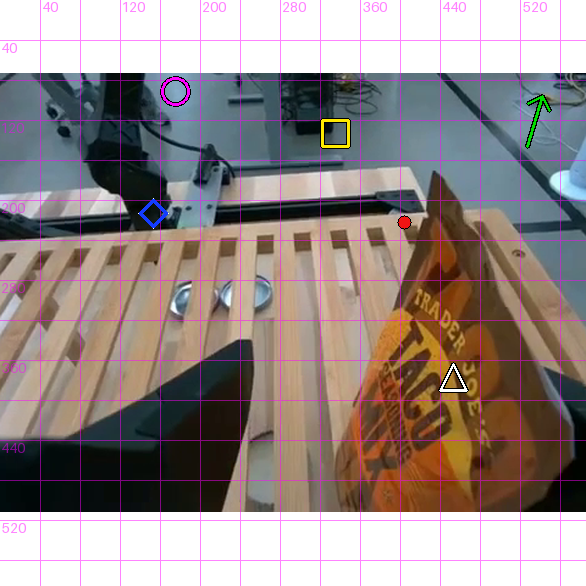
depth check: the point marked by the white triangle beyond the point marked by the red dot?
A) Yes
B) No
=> B) No
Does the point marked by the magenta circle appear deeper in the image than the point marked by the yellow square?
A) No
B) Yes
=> B) Yes
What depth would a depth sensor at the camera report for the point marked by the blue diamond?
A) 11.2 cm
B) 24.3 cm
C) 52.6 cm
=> C) 52.6 cm
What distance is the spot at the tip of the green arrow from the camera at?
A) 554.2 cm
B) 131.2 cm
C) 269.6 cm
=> C) 269.6 cm
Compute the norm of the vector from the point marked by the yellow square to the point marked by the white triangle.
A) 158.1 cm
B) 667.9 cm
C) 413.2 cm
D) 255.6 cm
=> D) 255.6 cm
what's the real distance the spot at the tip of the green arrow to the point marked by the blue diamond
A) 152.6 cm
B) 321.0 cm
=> B) 321.0 cm
